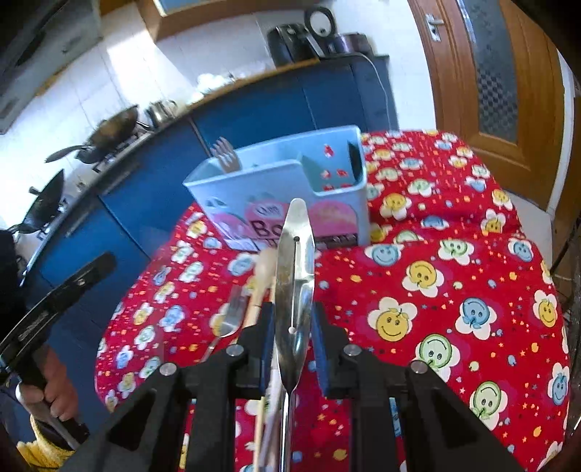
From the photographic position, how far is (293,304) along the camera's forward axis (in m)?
0.114

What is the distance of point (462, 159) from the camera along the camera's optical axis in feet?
0.873

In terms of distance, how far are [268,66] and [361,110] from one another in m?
0.635

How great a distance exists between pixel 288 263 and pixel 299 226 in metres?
0.025

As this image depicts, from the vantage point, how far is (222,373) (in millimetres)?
65

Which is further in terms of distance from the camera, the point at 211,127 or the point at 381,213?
the point at 211,127

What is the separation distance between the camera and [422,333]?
138 millimetres

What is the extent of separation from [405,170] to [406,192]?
6.3 centimetres

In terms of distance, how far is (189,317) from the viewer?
23.4cm

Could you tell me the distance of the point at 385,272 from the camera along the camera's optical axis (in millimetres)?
189

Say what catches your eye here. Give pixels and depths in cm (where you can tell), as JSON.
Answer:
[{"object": "wok", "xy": [108, 134]}, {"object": "fork", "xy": [225, 157], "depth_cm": 18.7}, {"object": "red smiley tablecloth", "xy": [435, 290], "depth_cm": 15.8}, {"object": "flat slotted steel utensil", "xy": [295, 254], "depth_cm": 12.4}, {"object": "light-blue utensil box", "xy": [275, 181], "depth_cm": 18.5}]

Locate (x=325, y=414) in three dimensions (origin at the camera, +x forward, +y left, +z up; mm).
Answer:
(123, -24, -112)

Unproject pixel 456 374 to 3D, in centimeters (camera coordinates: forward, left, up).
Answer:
(10.6, -11.5, -8.6)

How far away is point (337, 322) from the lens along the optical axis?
0.563 feet

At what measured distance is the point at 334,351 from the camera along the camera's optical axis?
8.2 cm

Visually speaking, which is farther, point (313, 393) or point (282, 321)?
point (313, 393)

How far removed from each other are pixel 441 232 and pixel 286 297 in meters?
0.193

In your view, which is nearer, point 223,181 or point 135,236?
point 223,181
